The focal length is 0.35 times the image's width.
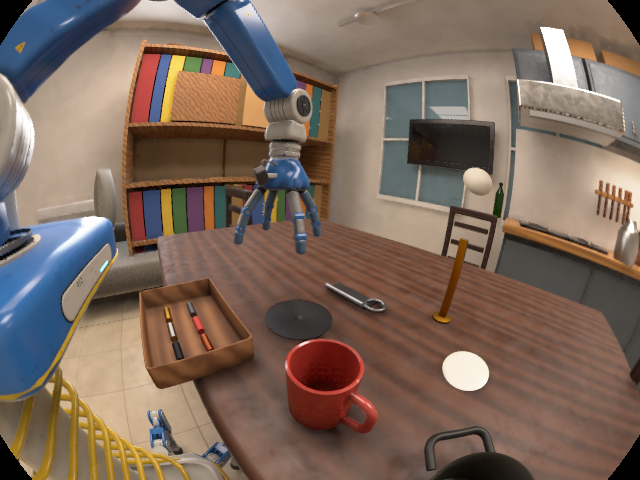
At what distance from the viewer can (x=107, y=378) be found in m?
0.694

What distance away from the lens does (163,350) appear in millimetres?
267

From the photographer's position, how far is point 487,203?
2057mm

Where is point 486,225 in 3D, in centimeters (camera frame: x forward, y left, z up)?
(210.2, -191.3, 16.7)

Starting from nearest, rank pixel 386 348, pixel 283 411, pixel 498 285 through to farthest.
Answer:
pixel 283 411 < pixel 386 348 < pixel 498 285

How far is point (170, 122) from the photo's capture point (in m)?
1.365

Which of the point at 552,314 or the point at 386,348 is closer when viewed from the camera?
the point at 386,348

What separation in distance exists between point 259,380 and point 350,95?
4.012 metres

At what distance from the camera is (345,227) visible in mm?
1212

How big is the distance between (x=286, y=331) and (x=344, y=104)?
3.920m

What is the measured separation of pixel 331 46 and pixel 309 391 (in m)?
3.596

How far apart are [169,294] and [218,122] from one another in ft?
5.937

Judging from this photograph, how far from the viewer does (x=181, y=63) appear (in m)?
1.249

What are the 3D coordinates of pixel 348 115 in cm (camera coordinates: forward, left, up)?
(335.3, -47.5, 207.6)

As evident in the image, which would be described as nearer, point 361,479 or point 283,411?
point 361,479

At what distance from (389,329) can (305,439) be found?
26.3 centimetres

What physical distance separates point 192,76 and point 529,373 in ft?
8.049

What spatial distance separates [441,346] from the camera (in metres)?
0.336

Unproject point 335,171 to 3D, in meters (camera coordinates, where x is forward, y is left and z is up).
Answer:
(3.772, -0.268, 1.183)

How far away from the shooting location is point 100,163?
1.570 metres

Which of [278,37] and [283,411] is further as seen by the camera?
[278,37]

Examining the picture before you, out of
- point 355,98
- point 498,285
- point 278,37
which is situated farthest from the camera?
point 355,98

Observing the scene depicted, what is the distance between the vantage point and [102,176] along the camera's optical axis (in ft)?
3.567
